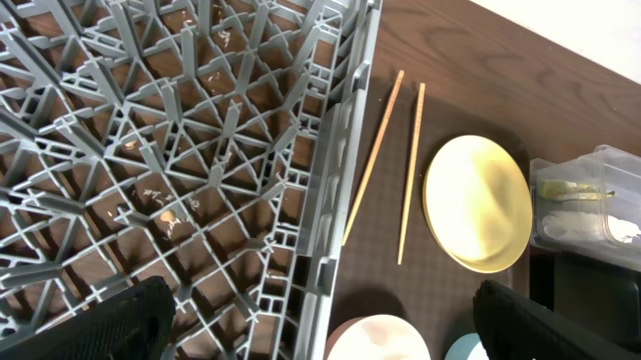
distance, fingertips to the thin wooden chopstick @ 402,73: 0.41m.
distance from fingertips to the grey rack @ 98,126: 0.31m.
